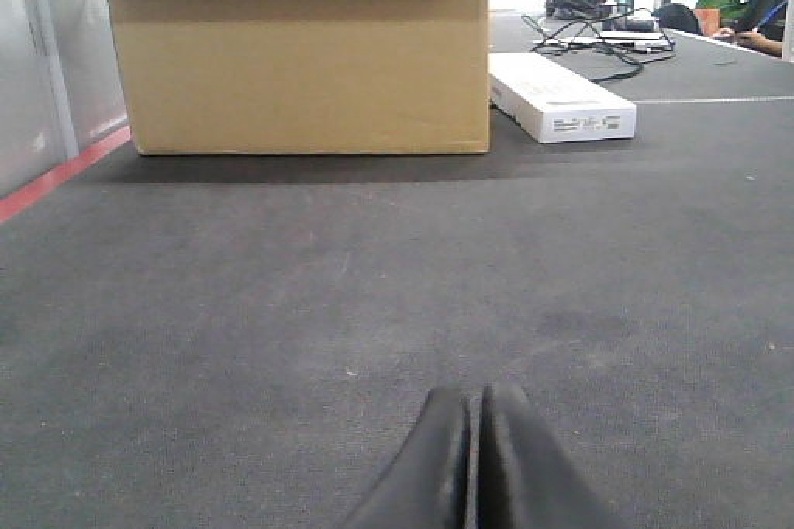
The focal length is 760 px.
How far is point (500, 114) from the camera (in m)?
1.225
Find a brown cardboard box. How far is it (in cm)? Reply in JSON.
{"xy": [253, 50], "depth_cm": 92.0}
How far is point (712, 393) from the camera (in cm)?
45.9
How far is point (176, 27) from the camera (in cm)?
90.5
